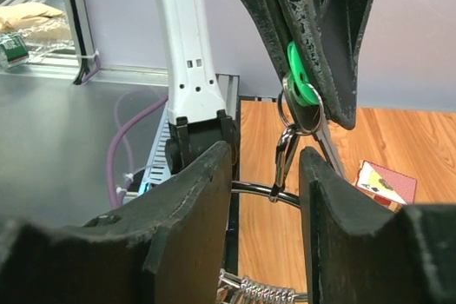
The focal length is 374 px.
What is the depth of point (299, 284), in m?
0.452
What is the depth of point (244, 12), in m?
0.708
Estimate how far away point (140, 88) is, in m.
0.714
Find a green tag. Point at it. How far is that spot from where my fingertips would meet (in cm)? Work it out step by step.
Where the fingertips would meet: at (264, 151), depth: about 14.9 cm
Green tag: at (298, 80), depth: about 11.9 cm
Forward = object depth - fingertip depth = 11.9 - 14.9 = -3.0 cm
Right of the fingertips: about 1.2 cm
Down from the fingertips: about -2.6 cm
Distance = sqrt(forward^2 + right^2 + down^2) = sqrt((-3.0)^2 + 1.2^2 + (-2.6)^2) = 4.1 cm
